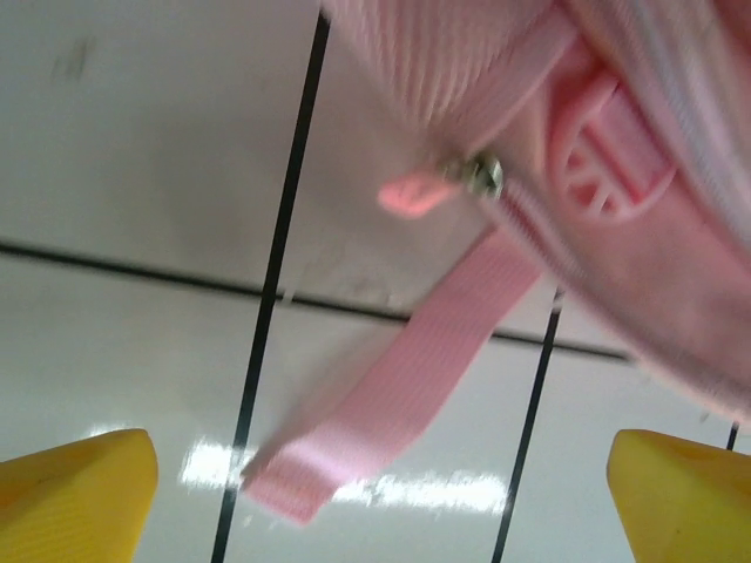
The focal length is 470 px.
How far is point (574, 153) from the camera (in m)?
0.114
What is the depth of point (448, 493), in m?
0.162
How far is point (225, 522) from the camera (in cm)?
14.4
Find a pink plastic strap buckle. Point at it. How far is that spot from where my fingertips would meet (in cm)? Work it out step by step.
Where the fingertips would meet: pixel (380, 453), depth ≈ 9.4 cm
Pink plastic strap buckle: pixel (611, 170), depth ≈ 11.6 cm
Forward = object depth - fingertip depth = 11.6 - 9.4 = 2.2 cm
Right of the fingertips ≈ 5.9 cm
Down from the fingertips ≈ -6.3 cm
Straight-line distance = sqrt(forward^2 + right^2 + down^2) = sqrt(2.2^2 + 5.9^2 + (-6.3)^2) = 8.9 cm
